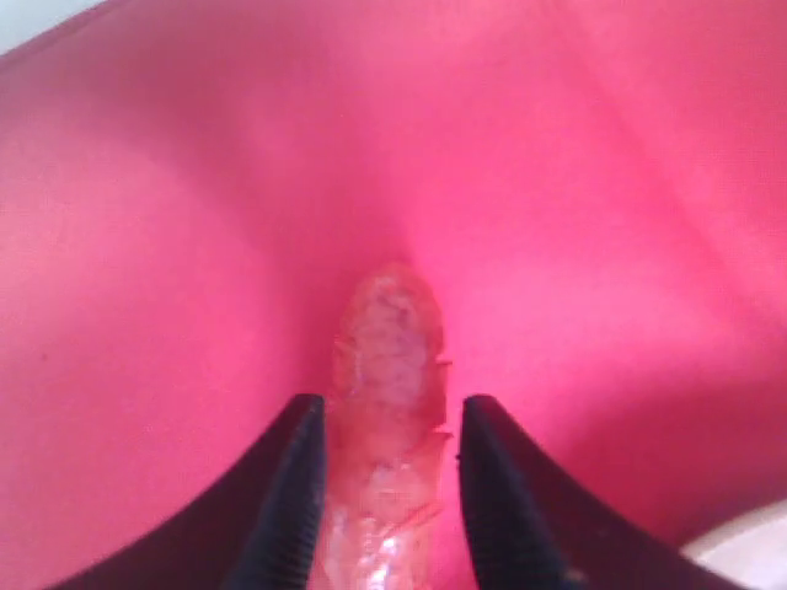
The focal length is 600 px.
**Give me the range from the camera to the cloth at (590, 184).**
Estimated at 15.0 cm.

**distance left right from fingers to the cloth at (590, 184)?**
About 4.8 cm right.

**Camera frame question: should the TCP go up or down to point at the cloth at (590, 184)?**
Direction: up.

